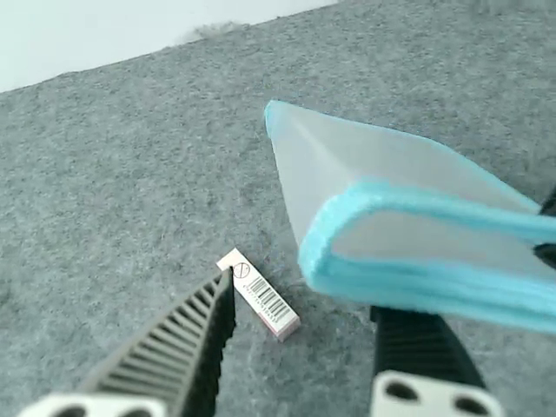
Operator: Out of the small white eraser at <259, 294> and the point at <23, 135>, which is closer in? Answer in a sentence.
Robot: Pretty sure it's the small white eraser at <259, 294>.
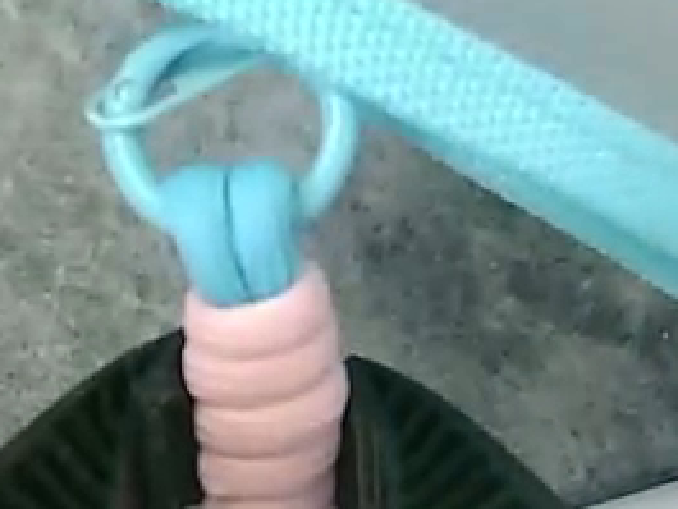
Operator: Out of the point at <262, 234> and the point at <428, 292>, which is closer in? Answer in a sentence.
Robot: Pretty sure it's the point at <262, 234>.
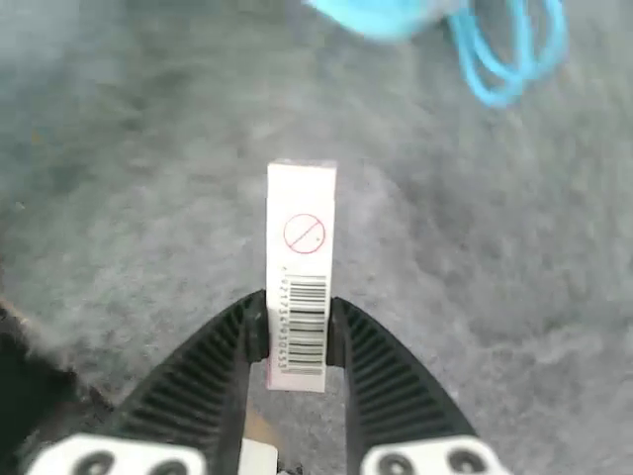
Operator: Out of the small white rectangular block at <302, 229> and the point at <34, 212>, which is closer in? Answer in a sentence.
Robot: Pretty sure it's the small white rectangular block at <302, 229>.
